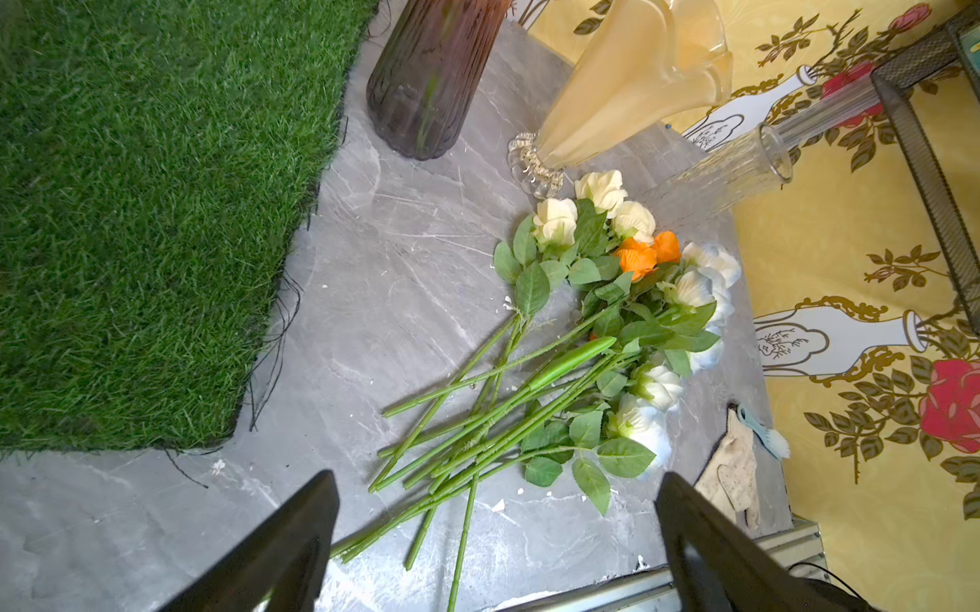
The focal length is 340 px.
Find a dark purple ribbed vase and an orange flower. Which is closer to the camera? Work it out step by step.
Dark purple ribbed vase: pixel (426, 73), depth ≈ 30.0 cm
Orange flower: pixel (638, 256), depth ≈ 46.9 cm
Depths: 30.0 < 46.9
Answer: dark purple ribbed vase
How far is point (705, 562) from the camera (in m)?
0.071
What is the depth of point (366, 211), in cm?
34.1
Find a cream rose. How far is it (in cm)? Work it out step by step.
Location: (556, 218)
Opposite edges: (553, 243), (555, 199)
Span in the image = √((555 − 553)² + (243 − 199)²) = 44 px
Physical span ≈ 5.2 cm
Depth = focal length × physical span ÷ span in the image = 340 × 5.2 ÷ 44 = 40.2 cm
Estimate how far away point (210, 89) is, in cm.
28.5
